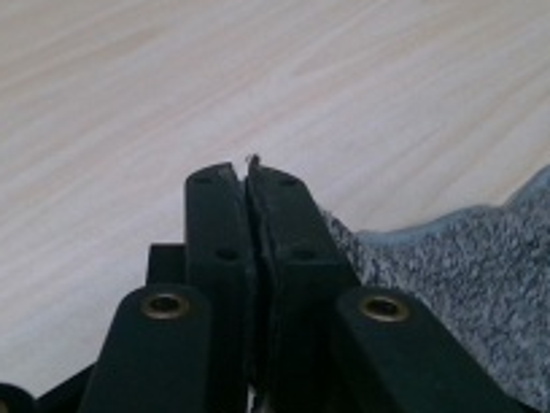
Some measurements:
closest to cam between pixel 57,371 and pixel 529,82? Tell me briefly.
The nearer to the camera, of pixel 57,371 and pixel 529,82, is pixel 57,371.

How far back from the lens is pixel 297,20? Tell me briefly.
Pixel 297,20 appears at a camera distance of 10.6 inches.

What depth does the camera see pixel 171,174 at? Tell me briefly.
The range from the camera to pixel 171,174 is 9.1 inches.

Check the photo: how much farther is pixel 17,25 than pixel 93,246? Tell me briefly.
Along the optical axis, pixel 17,25 is offset behind pixel 93,246 by 1.8 inches.

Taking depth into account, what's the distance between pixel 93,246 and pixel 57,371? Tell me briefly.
Between pixel 93,246 and pixel 57,371, the distance is 1.8 inches.

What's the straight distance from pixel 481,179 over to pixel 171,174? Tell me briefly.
The distance of pixel 481,179 from pixel 171,174 is about 4.7 inches.

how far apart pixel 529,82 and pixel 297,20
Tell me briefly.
The straight-line distance between pixel 529,82 and pixel 297,20 is 4.0 inches.

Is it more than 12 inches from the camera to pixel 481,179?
No

